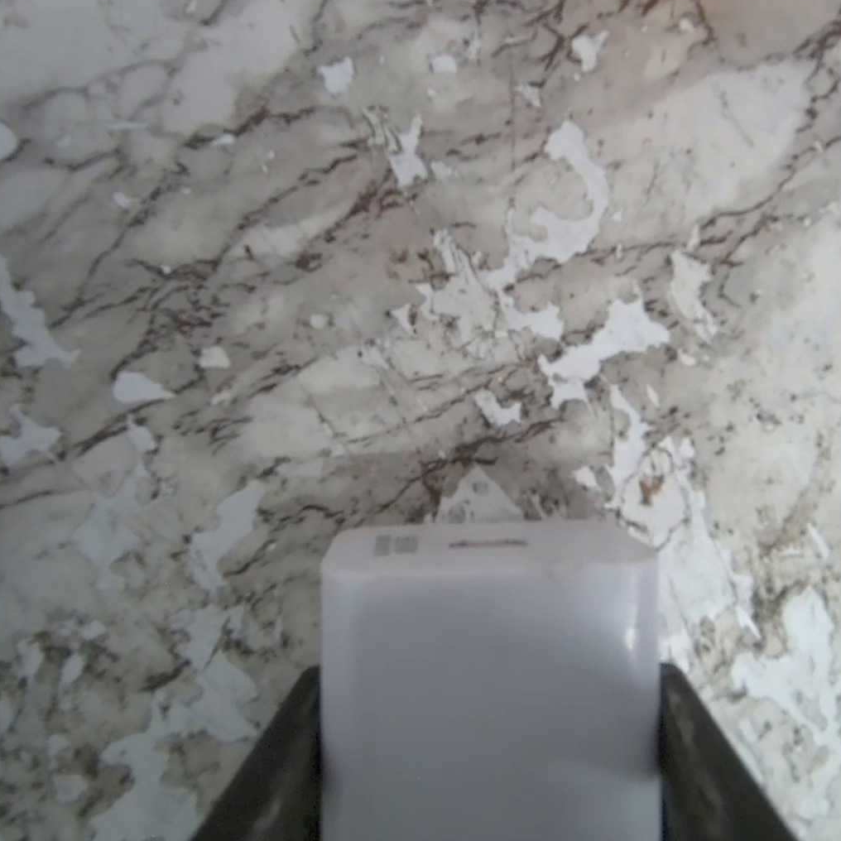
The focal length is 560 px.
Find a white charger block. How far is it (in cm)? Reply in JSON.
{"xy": [487, 635], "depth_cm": 6.9}
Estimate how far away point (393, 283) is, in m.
0.11
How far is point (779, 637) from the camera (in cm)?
11.2
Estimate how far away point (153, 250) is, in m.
0.10
